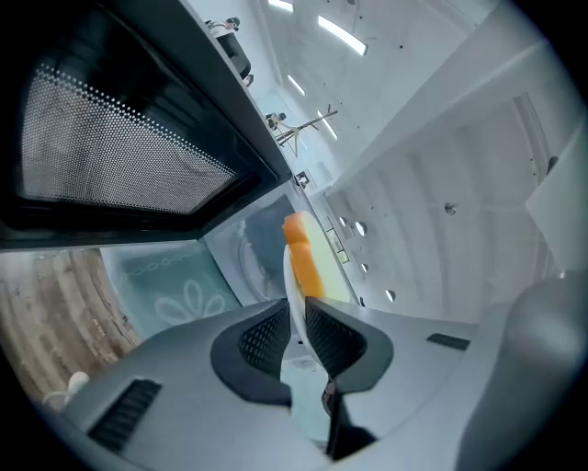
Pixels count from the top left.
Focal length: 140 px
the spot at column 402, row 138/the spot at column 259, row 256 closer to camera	The spot at column 259, row 256.
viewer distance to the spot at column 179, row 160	9.5 centimeters.
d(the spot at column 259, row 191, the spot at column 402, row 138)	162.6 centimeters.
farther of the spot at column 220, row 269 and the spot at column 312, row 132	The spot at column 312, row 132.
